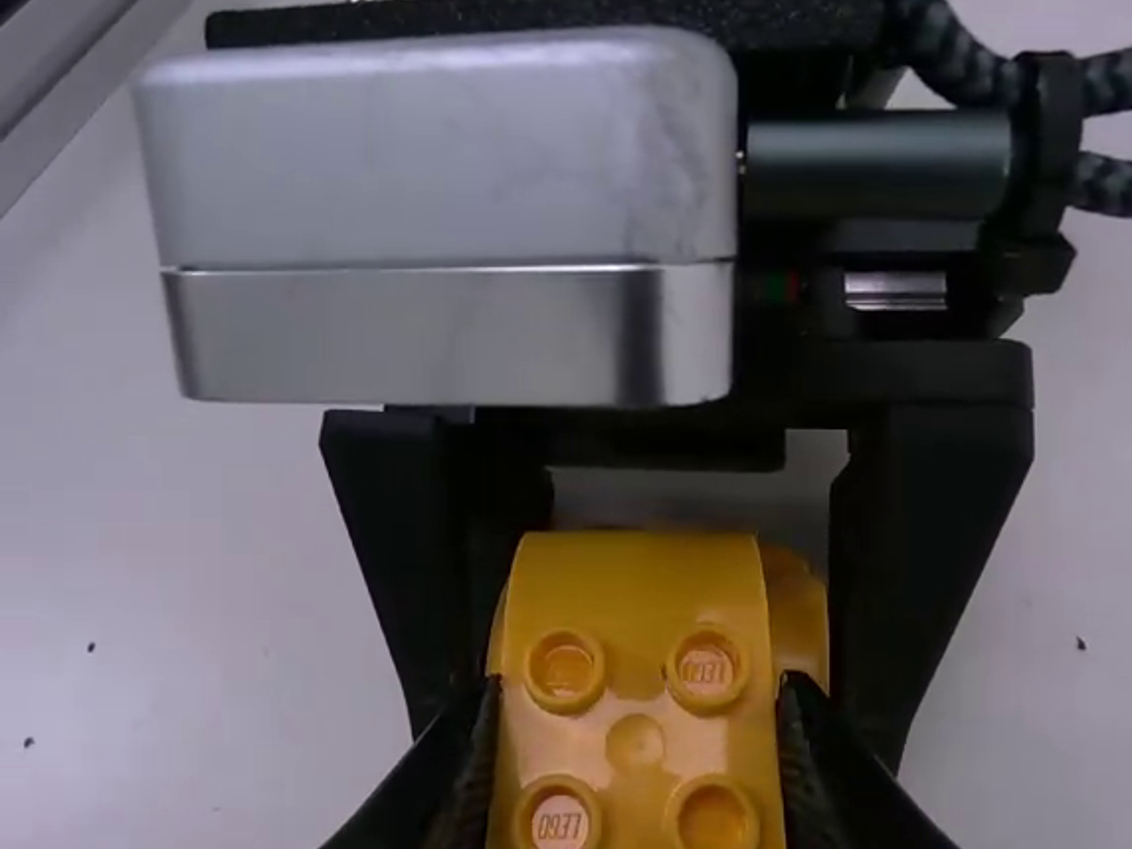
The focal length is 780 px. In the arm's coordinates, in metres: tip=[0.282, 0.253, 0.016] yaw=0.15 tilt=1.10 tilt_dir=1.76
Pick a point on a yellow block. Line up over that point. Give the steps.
Yellow block: pixel (634, 745)
Where the gripper would land: (641, 721)
Gap right in the picture: about 0.000 m
Gap up in the picture: about -0.005 m
Picture right, in the arm's axes = (cos(yaw), sin(yaw)) = (cos(0.15), sin(0.15)) = (0.989, 0.149)
Picture up, in the arm's axes = (-sin(yaw), cos(yaw)) = (-0.149, 0.989)
Move = gap right * picture right + gap up * picture up = 0.000 * (0.989, 0.149) + (-0.005) * (-0.149, 0.989) = (0.001, -0.005) m
Goal = tip + move = (0.282, 0.253) + (0.001, -0.005) = (0.283, 0.248) m
Length of the move = sqrt(0.001^2 + (-0.005)^2) = 0.005 m
Lined up before the move (within 0.02 m)? 0.005 < 0.02, so yes
